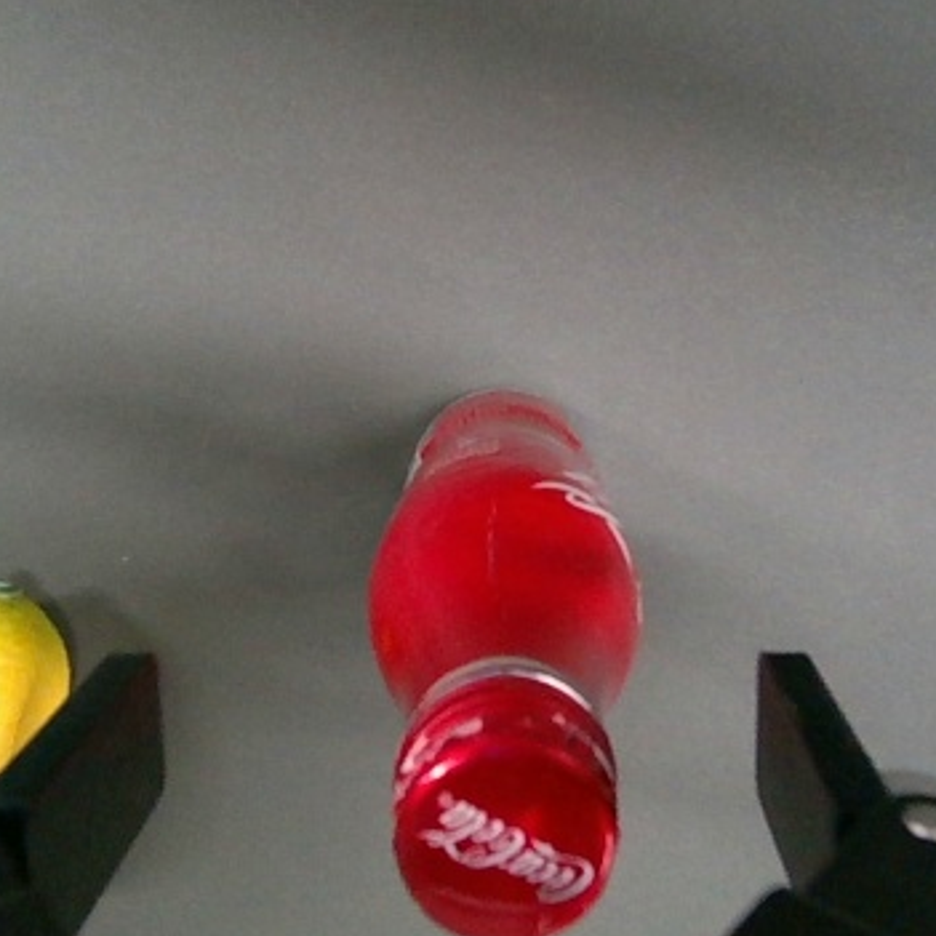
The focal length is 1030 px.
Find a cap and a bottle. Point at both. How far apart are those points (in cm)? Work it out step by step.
Cap: at (508, 774), depth ≈ 11.1 cm
Bottle: at (502, 588), depth ≈ 15.2 cm
Difference in the image plane ≈ 1.0 cm
Depth difference = 15.2 - 11.1 = 4.1 cm
Straight-line distance = √(difference in the image plane² + depth difference²) = √(1.0² + 4.1²) = 4.2 cm
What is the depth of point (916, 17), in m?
0.285
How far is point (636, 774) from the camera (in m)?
0.301
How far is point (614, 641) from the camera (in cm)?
15.9
